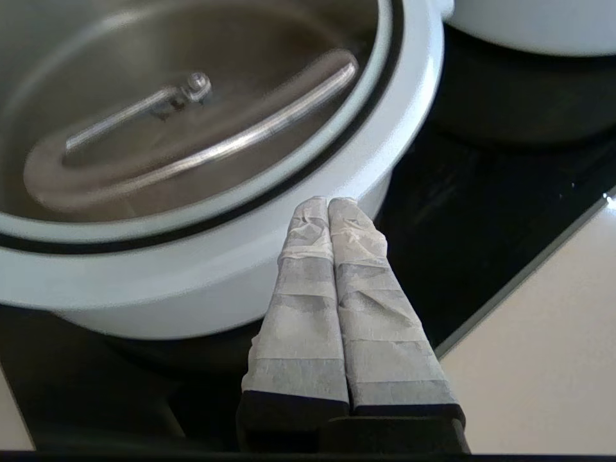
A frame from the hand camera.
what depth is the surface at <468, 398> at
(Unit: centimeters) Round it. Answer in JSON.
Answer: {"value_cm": 26}
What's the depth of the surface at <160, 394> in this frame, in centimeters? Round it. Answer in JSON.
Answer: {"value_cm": 26}
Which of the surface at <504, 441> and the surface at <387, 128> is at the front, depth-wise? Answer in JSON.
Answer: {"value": "surface at <387, 128>"}
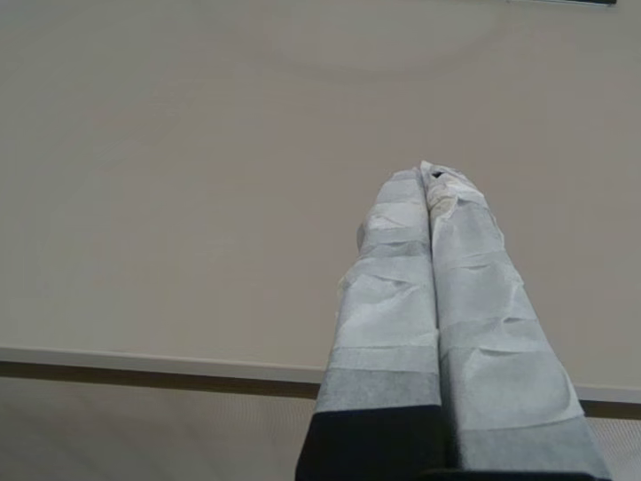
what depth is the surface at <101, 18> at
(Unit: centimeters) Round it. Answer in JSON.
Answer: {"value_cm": 33}
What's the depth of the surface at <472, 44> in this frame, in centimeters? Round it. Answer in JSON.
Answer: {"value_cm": 32}
